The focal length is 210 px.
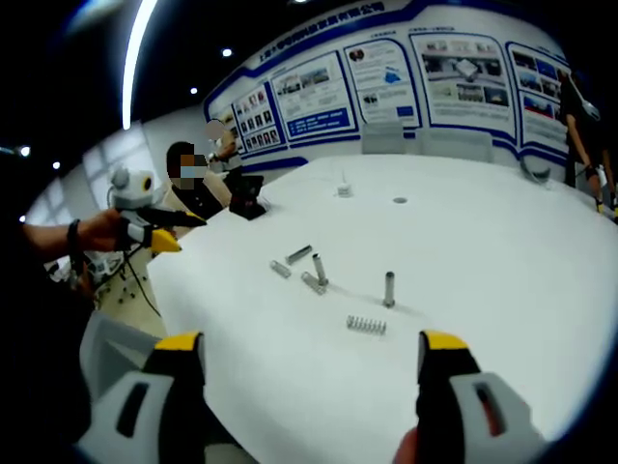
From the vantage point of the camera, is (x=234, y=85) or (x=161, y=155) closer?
(x=234, y=85)

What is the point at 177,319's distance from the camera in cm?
32.1

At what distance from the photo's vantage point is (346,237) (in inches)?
16.73

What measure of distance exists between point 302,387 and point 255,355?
0.084 meters

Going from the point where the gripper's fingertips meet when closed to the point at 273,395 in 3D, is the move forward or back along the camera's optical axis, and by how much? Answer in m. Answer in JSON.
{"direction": "forward", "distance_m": 0.058}

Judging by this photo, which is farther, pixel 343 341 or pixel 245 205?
pixel 245 205

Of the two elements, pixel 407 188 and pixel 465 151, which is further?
pixel 465 151

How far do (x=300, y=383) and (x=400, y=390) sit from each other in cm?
11.3

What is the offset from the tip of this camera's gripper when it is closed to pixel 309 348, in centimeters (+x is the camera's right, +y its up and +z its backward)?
(-0.8, -7.8, -10.8)

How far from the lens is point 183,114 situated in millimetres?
3272

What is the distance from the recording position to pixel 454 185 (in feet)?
1.692

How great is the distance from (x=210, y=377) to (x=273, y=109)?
3.206 metres

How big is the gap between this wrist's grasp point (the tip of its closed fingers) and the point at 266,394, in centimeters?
14.9

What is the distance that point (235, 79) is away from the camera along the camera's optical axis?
255.6 cm

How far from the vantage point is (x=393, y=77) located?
1430 millimetres

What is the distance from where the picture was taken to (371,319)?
0.248 m

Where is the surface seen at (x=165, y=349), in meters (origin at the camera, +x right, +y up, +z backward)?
(-0.078, -0.058, -0.075)

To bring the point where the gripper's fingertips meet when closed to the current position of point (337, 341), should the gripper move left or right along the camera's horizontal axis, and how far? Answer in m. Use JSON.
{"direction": "right", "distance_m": 0.028}

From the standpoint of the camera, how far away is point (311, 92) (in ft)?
6.772

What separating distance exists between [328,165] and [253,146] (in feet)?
9.411

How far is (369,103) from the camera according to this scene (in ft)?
5.844

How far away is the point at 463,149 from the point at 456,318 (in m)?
0.933

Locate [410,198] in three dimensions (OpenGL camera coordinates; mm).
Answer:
(270, 112, -503)

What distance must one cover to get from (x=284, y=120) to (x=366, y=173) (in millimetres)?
2416

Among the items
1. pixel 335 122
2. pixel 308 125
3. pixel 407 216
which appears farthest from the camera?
pixel 308 125

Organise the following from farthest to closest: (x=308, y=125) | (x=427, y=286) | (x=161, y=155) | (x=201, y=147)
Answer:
(x=201, y=147)
(x=161, y=155)
(x=308, y=125)
(x=427, y=286)

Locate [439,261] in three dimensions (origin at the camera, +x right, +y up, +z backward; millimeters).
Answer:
(217, -37, -295)
